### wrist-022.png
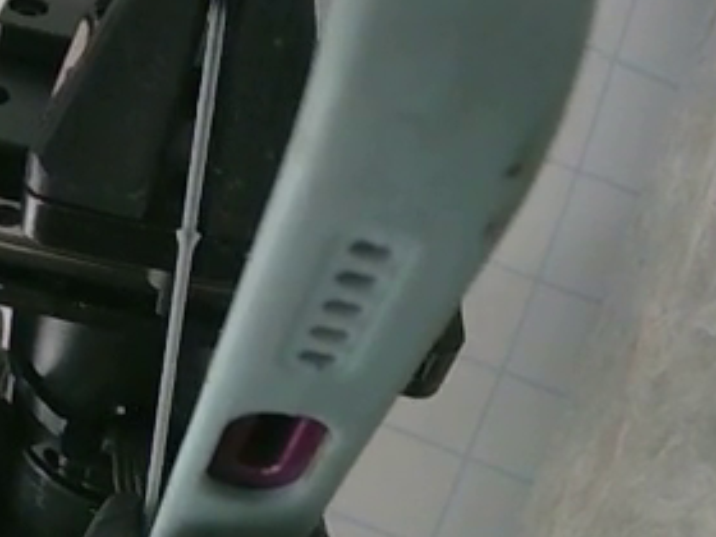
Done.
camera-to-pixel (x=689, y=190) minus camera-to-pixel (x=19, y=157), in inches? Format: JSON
{"value_in": 18.1}
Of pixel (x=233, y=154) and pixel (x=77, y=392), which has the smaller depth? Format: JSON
{"value": "pixel (x=233, y=154)"}
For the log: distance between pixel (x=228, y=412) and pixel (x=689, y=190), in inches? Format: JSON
{"value_in": 23.9}
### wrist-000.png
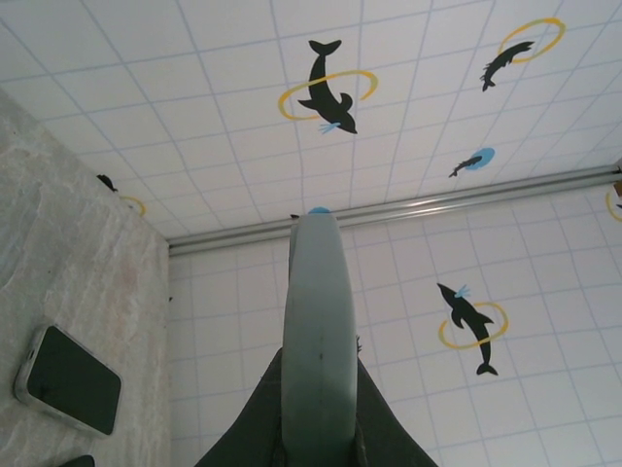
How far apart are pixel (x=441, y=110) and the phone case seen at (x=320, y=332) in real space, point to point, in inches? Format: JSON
{"value_in": 21.8}
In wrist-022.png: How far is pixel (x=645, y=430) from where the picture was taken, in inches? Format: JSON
{"value_in": 22.7}
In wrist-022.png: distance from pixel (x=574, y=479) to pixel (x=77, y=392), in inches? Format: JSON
{"value_in": 19.3}
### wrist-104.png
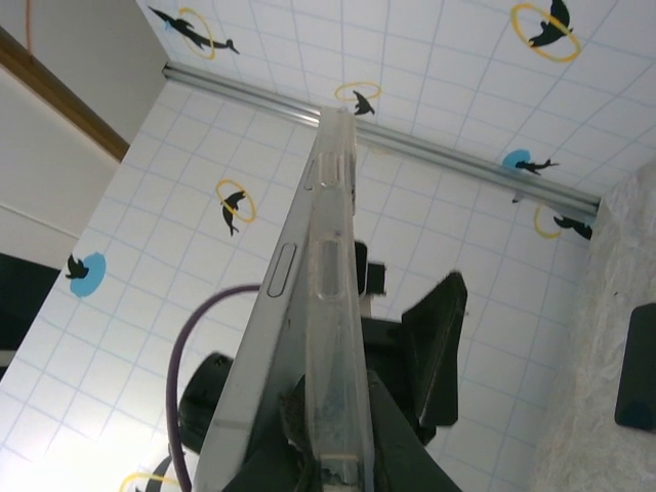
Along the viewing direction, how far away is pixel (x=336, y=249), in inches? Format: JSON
{"value_in": 3.5}
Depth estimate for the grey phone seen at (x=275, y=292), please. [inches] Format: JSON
{"value_in": 3.7}
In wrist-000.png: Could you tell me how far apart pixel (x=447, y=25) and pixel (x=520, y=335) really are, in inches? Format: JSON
{"value_in": 22.3}
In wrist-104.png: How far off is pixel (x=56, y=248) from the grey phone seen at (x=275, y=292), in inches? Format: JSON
{"value_in": 100.3}
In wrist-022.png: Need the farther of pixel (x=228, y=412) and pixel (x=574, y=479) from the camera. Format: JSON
{"value": "pixel (x=574, y=479)"}
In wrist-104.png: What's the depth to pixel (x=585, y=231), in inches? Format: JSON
{"value_in": 30.8}
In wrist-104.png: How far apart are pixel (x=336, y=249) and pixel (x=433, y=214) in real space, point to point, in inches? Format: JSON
{"value_in": 29.5}
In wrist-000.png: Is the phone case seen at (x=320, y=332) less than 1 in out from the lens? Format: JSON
{"value": false}
